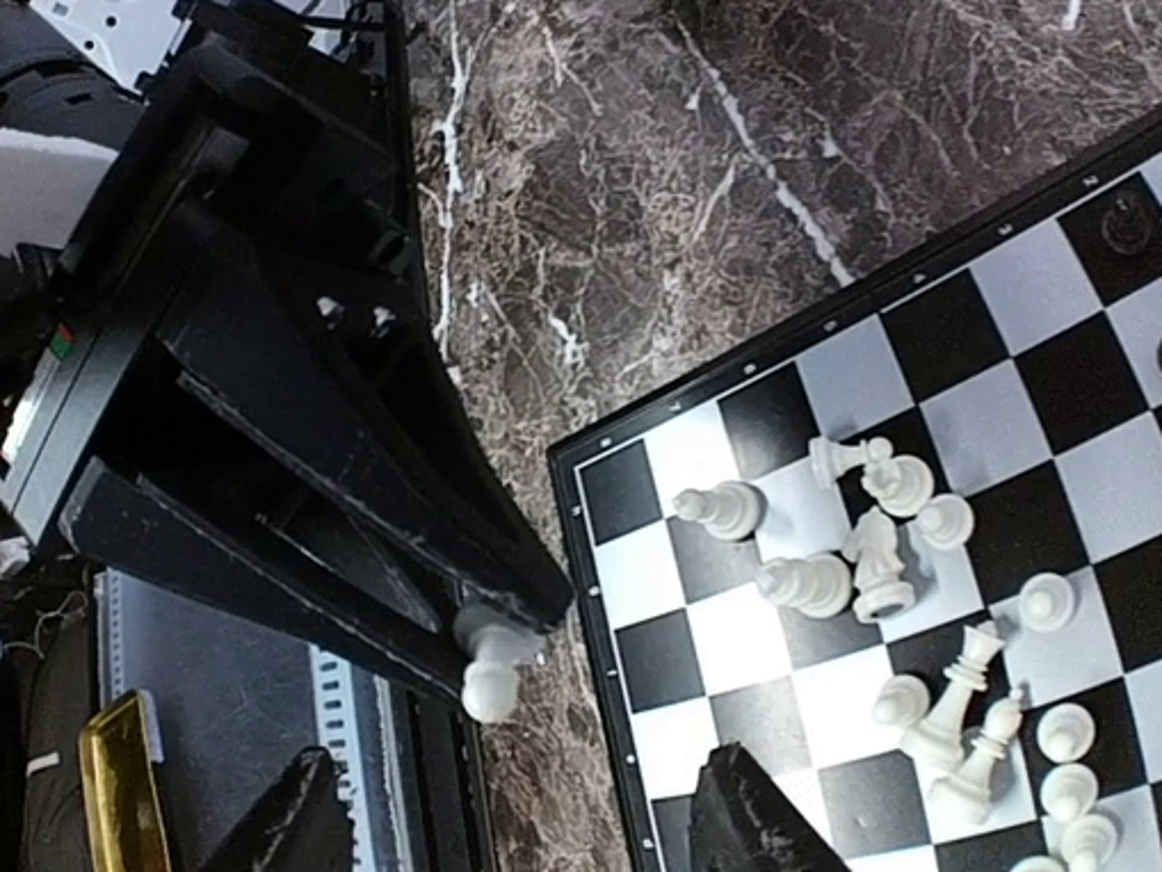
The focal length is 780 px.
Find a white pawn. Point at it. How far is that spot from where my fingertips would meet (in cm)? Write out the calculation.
Where the fingertips would meet: at (520, 787), depth ≈ 9.4 cm
White pawn: at (733, 507), depth ≈ 23.9 cm
Forward = object depth - fingertip depth = 23.9 - 9.4 = 14.5 cm
Right of the fingertips ≈ 6.8 cm
Down from the fingertips ≈ -1.5 cm
Straight-line distance = √(forward² + right² + down²) = √(14.5² + 6.8² + (-1.5)²) = 16.1 cm
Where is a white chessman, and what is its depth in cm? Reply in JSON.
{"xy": [932, 740], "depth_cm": 17.2}
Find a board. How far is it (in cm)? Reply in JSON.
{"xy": [998, 352], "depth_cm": 19.7}
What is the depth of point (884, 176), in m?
0.25
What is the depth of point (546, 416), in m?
0.34
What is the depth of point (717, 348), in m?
0.28
